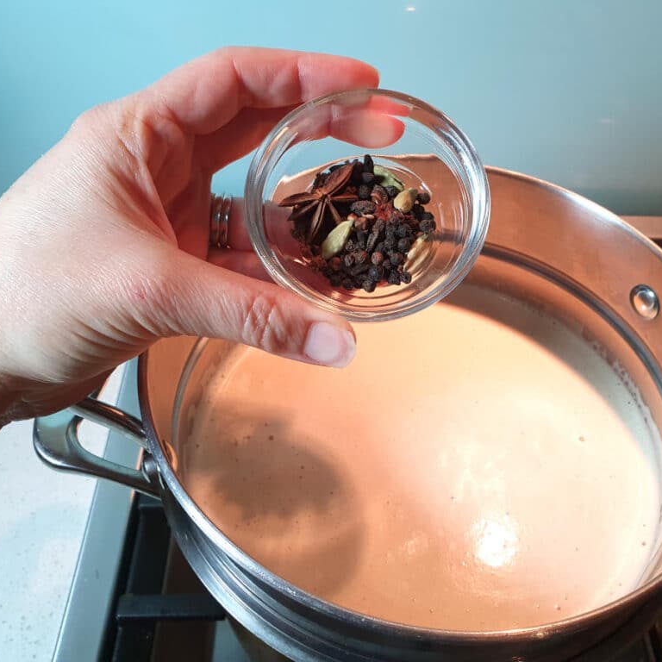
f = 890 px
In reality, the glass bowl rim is 3 in wide.
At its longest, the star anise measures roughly 1 in.
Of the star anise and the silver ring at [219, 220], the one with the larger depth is the silver ring.
